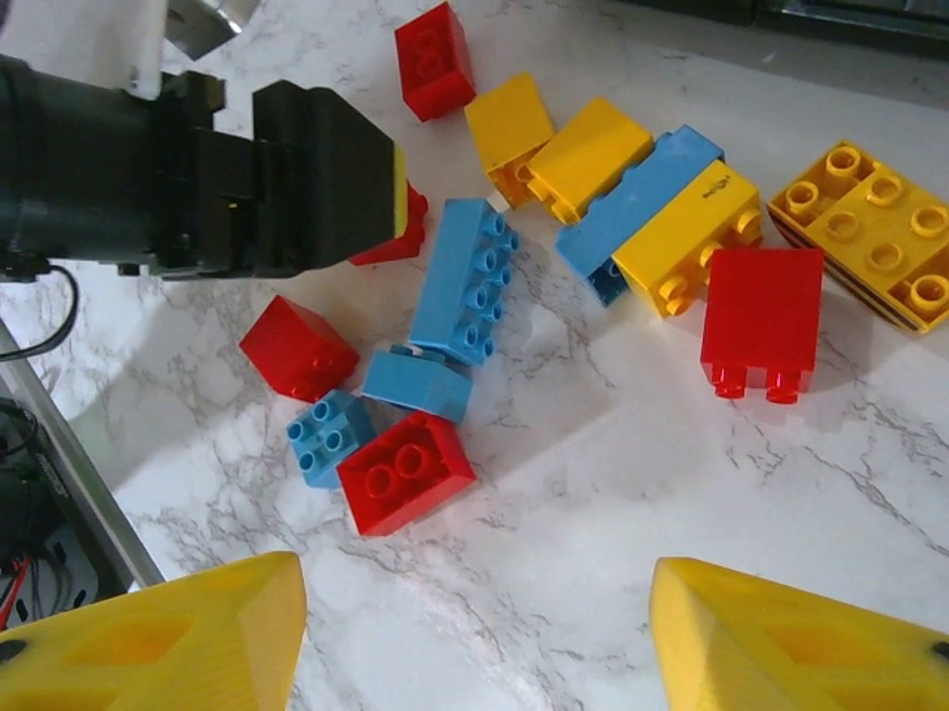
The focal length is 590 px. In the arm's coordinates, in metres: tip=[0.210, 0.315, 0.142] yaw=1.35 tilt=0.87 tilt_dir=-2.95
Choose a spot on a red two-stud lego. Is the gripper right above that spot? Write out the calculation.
Red two-stud lego: at (762, 314)
Spot straight below the gripper: (640, 577)
Gap right in the picture ≈ 0.051 m
Gap up in the picture ≈ 0.076 m
Picture right, in the arm's axes = (cos(yaw), sin(yaw)) = (cos(1.35), sin(1.35)) = (0.219, 0.976)
Picture up, in the arm's axes = (-sin(yaw), cos(yaw)) = (-0.976, 0.219)
Move = gap right · picture right + gap up · picture up = 0.051 · (0.219, 0.976) + 0.076 · (-0.976, 0.219) = (-0.063, 0.066) m
Target = tip + move = (0.210, 0.315) + (-0.063, 0.066) = (0.147, 0.381) m
Length of the move = √((-0.063)² + 0.066²) = 0.091 m
Lined up (within 0.02 m)? 0.091 ≥ 0.02, so no
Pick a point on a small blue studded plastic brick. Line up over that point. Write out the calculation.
Small blue studded plastic brick: at (334, 428)
Spot straight below the gripper: (640, 577)
Gap right in the picture ≈ -0.120 m
Gap up in the picture ≈ 0.060 m
Picture right, in the arm's axes = (cos(yaw), sin(yaw)) = (cos(1.35), sin(1.35)) = (0.219, 0.976)
Picture up, in the arm's axes = (-sin(yaw), cos(yaw)) = (-0.976, 0.219)
Move = gap right · picture right + gap up · picture up = -0.120 · (0.219, 0.976) + 0.060 · (-0.976, 0.219) = (-0.085, -0.104) m
Target = tip + move = (0.210, 0.315) + (-0.085, -0.104) = (0.125, 0.211) m
Length of the move = √((-0.085)² + (-0.104)²) = 0.134 m
Lined up before the move (within 0.02 m)? 0.134 ≥ 0.02, so no
